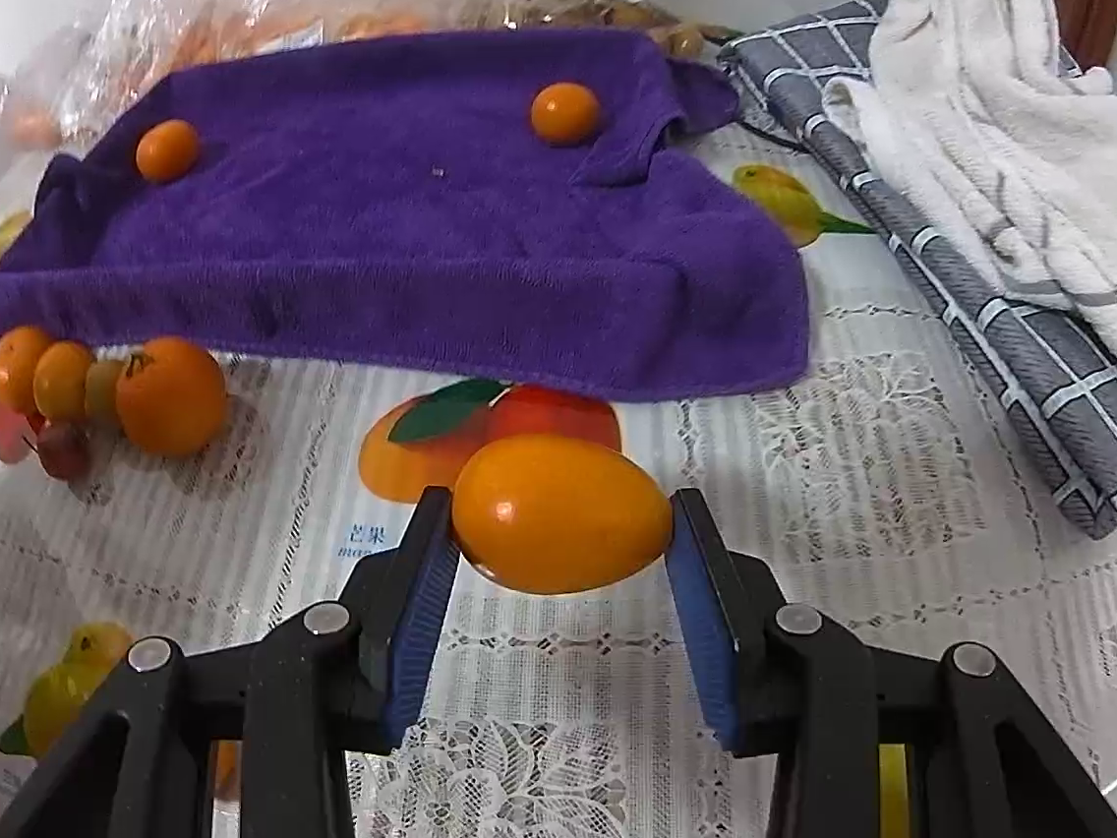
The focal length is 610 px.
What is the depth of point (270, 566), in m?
0.161
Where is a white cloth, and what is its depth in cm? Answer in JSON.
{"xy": [1022, 162], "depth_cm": 18.6}
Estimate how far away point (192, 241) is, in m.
0.252
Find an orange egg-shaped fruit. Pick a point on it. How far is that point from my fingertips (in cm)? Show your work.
Where the fingertips would meet: pixel (567, 518), depth ≈ 12.9 cm
Orange egg-shaped fruit: pixel (547, 513), depth ≈ 10.0 cm
Ahead = object depth - fingertip depth = 10.0 - 12.9 = -2.9 cm
Right of the fingertips ≈ -0.4 cm
Down from the fingertips ≈ -0.9 cm
Straight-line distance = √(ahead² + right² + down²) = √((-2.9)² + (-0.4)² + (-0.9)²) = 3.1 cm
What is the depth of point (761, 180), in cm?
27.8
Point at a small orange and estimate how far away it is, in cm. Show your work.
Position in the image: (562, 114)
Opposite edges: (530, 114), (599, 114)
Apparent size = 599 - 530 = 69 px
Actual size ≈ 3.3 cm
Distance from the camera = focal length · actual size / apparent size = 610 · 3.3 / 69 = 29.2 cm
